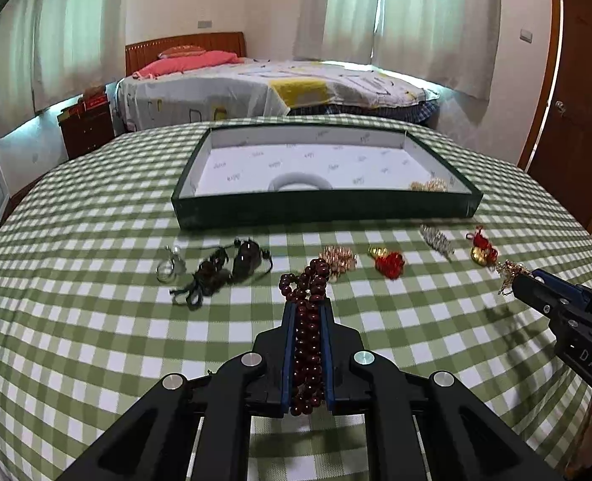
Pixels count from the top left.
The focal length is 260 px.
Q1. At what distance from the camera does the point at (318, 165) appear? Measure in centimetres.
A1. 32.7 centimetres.

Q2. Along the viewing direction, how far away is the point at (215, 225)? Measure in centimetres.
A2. 22.1 centimetres.

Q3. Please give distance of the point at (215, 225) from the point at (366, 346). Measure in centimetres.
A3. 15.8 centimetres.

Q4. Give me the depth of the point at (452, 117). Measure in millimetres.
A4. 1388 millimetres.

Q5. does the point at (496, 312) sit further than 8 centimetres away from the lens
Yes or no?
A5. Yes.

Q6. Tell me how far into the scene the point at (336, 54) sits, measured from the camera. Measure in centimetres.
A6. 160.9 centimetres.

